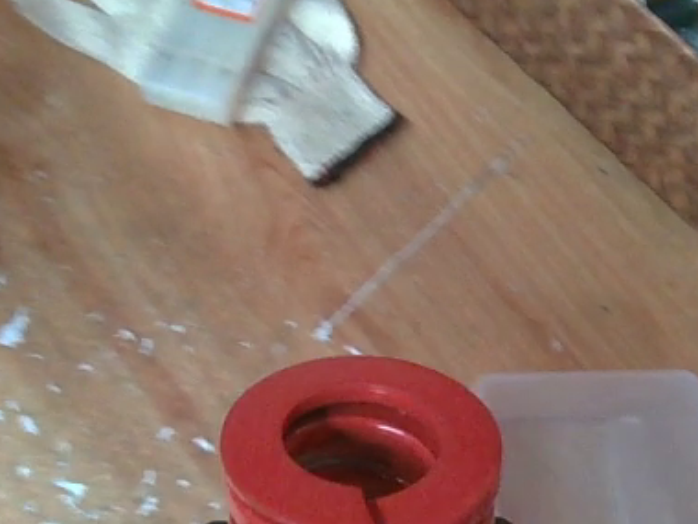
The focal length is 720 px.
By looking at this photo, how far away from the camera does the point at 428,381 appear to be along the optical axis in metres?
0.081

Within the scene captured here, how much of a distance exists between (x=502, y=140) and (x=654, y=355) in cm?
14.9

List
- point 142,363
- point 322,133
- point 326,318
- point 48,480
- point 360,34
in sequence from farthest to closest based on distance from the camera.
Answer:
point 360,34 > point 322,133 > point 326,318 > point 142,363 > point 48,480

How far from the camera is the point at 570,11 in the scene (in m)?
0.386

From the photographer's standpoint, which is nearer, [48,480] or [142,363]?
[48,480]

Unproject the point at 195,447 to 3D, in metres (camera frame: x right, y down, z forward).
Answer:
(-0.069, 0.084, 0.319)

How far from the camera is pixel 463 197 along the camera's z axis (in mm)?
401

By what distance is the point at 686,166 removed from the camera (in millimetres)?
390

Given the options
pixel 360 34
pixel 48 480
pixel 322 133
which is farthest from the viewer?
pixel 360 34

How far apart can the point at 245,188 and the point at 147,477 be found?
0.495ft

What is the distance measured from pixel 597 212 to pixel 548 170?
0.038 metres

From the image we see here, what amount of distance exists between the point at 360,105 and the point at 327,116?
0.067 feet

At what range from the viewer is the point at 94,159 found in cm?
36.0

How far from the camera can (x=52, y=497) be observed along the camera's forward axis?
0.298 meters

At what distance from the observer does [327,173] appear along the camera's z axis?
14.75 inches

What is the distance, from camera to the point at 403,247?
0.381 meters

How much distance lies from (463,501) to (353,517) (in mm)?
11

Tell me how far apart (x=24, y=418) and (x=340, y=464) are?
0.267 metres

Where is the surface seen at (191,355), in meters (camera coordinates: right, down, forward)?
(-0.074, 0.044, 0.334)

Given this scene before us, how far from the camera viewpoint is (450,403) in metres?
0.078

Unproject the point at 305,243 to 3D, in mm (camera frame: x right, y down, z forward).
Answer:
(-22, -9, 369)

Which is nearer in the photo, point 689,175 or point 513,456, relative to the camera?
point 513,456

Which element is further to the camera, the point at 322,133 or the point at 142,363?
the point at 322,133
